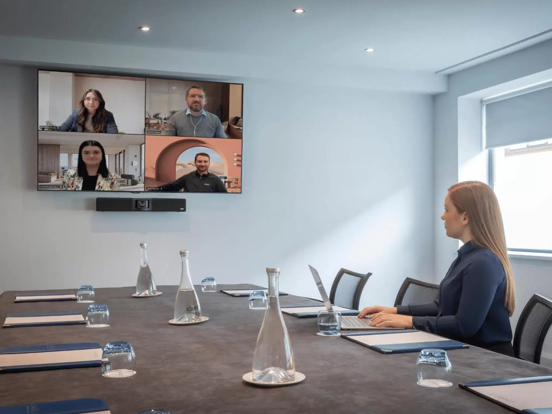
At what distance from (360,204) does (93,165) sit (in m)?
2.80

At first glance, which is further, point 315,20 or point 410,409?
point 315,20

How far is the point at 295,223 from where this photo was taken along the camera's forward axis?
234 inches

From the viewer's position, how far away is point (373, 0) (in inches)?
159

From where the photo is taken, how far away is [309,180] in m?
6.01

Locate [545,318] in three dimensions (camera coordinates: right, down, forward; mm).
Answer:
(1018, 421, 2144)

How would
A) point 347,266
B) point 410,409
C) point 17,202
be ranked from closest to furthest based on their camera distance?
point 410,409
point 17,202
point 347,266

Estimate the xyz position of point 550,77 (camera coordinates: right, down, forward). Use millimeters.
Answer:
(2479, -1167, 5130)

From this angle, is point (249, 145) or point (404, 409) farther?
point (249, 145)

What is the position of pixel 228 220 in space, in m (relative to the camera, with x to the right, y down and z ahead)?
(-0.48, 0.13, 5.71)

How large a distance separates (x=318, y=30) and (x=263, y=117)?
1333mm

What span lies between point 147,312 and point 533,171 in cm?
434

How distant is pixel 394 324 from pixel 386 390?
0.82 m

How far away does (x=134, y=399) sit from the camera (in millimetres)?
1300

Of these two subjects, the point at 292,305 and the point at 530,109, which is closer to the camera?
the point at 292,305

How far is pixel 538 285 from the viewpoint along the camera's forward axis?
5.17 meters

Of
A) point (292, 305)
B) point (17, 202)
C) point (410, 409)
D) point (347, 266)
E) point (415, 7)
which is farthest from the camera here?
point (347, 266)

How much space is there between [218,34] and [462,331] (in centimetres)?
351

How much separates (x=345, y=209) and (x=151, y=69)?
246 cm

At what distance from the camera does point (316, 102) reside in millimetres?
6037

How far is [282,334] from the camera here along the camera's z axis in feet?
4.48

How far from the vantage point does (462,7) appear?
4.17 metres

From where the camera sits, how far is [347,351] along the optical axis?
70.7 inches
